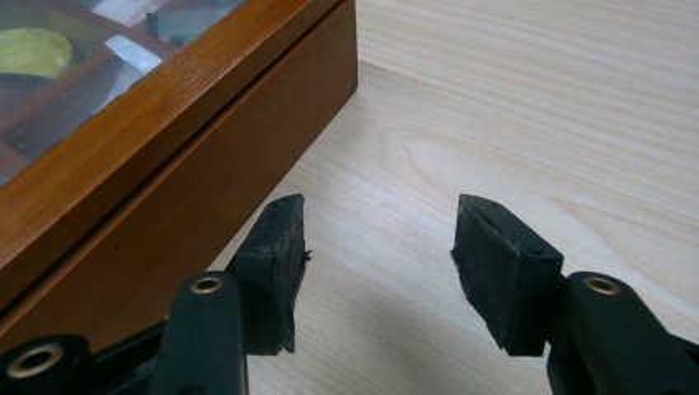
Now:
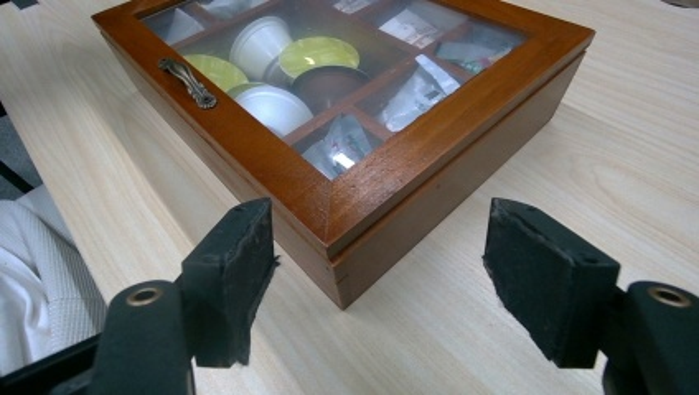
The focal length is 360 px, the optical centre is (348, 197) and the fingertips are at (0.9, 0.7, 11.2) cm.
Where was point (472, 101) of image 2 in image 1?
[151, 99]
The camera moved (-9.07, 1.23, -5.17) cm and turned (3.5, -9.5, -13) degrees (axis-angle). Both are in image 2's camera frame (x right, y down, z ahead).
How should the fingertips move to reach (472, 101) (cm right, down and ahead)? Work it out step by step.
Match in image 1: (151, 99)
Lens distortion: small
With the camera's turn undone = (151, 99) rotated by (-3.5, 9.5, 13) degrees = (247, 96)
Parallax in x = 247 - 472 = -225 px
Pixels from centre = 247 - 348 = -101 px
Depth = (focal length * move right - pixels from centre * move ahead) / parallax = (360 * (-9.07) - (-101) * (-5.17)) / (-225) = (-3265.2 - 522.17) / (-225) = -3787.37 / (-225) = 16.8 cm
Right of the camera = (x - centre x) * depth / focal length = (472 - 348) * 16.8 / 360 = 5.8 cm
Down from the camera = (y - centre y) * depth / focal length = (101 - 197) * 16.8 / 360 = -4.5 cm
Offset = (right, down, depth) - fingertips = (5.8, -4.5, 16.8) - (0.9, 0.7, 11.2) = (4.9, -5.2, 5.6) cm
Between the fingers? no
